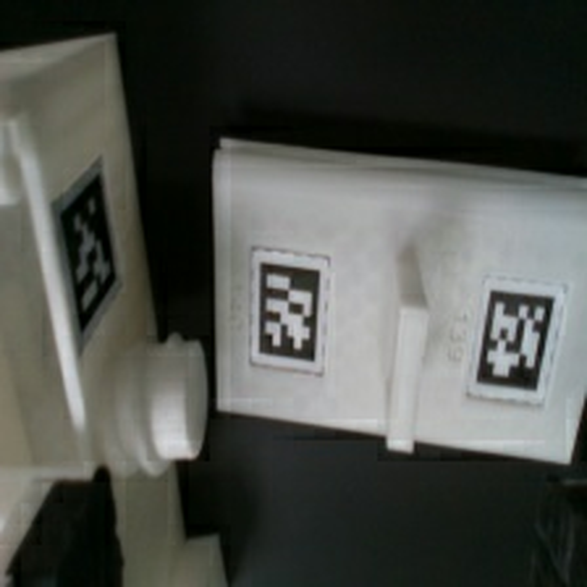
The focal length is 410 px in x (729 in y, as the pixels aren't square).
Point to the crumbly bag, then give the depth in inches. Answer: Not visible
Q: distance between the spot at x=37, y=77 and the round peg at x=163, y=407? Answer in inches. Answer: 2.3
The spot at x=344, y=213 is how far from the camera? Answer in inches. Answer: 5.1
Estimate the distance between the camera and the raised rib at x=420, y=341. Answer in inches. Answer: 4.7
